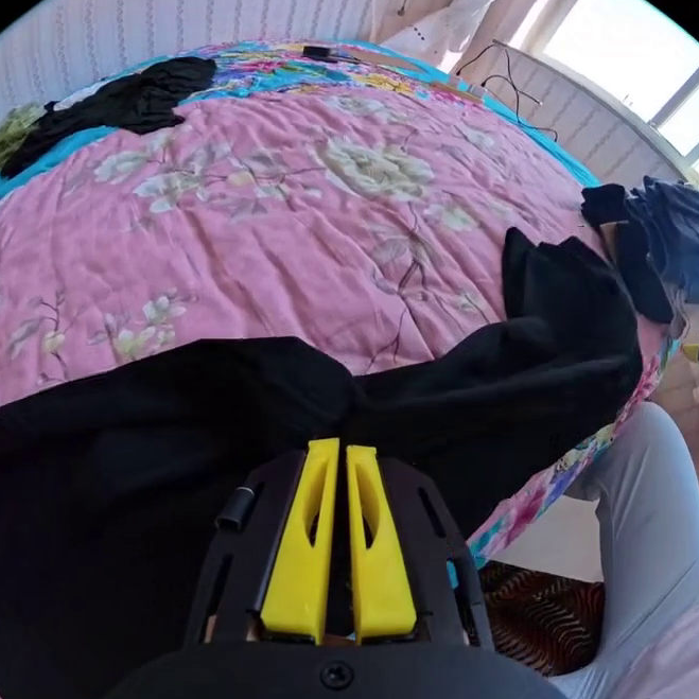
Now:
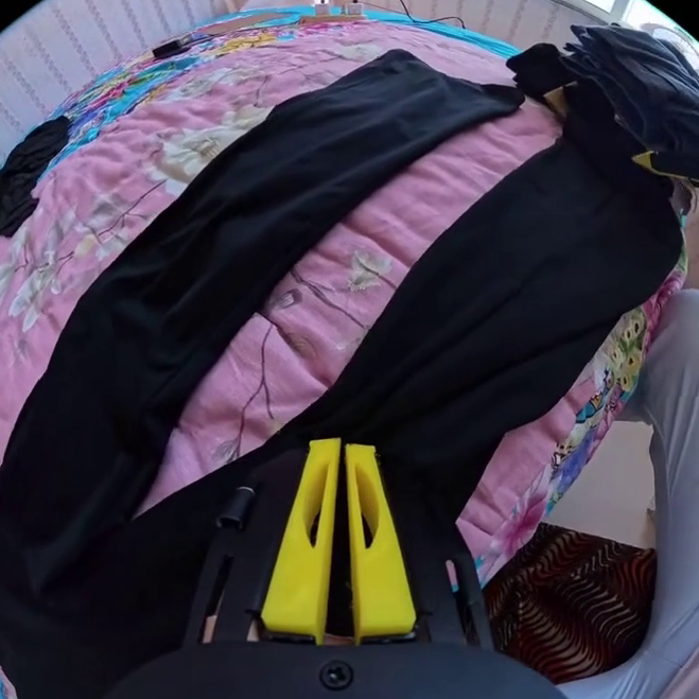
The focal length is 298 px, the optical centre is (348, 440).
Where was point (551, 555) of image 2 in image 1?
[512, 584]
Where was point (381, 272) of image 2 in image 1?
[479, 306]
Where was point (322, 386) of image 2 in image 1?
[433, 361]
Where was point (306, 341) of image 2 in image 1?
[426, 328]
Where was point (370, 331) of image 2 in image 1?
[468, 339]
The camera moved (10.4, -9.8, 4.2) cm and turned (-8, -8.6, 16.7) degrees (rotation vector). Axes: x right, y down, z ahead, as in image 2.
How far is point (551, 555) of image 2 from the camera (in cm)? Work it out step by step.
Match in image 1: (512, 584)
Lens distortion: too large to triangulate
Estimated depth ≈ 42.6 cm
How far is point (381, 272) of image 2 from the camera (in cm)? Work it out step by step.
Match in image 1: (479, 306)
Lens distortion: too large to triangulate
Estimated depth ≈ 20.5 cm
